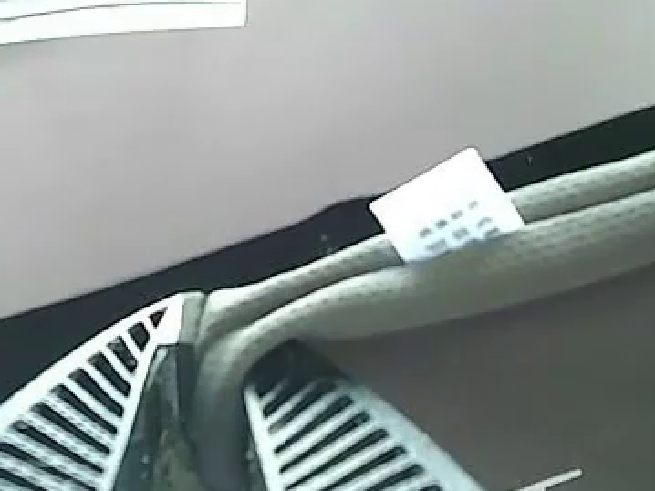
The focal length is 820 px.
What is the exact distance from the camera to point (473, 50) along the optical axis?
0.78 metres

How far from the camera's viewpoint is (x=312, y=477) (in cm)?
9.4

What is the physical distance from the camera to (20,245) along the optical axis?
35.89 inches

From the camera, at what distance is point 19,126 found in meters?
0.80

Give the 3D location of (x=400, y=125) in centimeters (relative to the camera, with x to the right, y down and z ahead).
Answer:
(7.4, -12.2, 83.0)

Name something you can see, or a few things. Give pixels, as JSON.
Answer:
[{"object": "white neck label", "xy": [446, 219]}]

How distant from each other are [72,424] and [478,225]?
6.2 cm

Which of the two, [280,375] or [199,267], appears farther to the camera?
[199,267]

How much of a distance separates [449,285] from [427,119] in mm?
722

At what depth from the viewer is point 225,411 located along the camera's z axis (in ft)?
0.38

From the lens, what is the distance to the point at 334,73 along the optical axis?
0.78 meters

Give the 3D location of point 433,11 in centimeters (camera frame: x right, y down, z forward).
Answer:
(9.7, -21.3, 74.4)

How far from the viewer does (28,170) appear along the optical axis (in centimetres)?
84.2

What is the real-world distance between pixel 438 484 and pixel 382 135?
0.76 meters

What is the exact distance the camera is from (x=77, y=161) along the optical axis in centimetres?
83.7

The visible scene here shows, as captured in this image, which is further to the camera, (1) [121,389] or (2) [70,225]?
(2) [70,225]

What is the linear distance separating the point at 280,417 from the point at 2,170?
81.3 cm
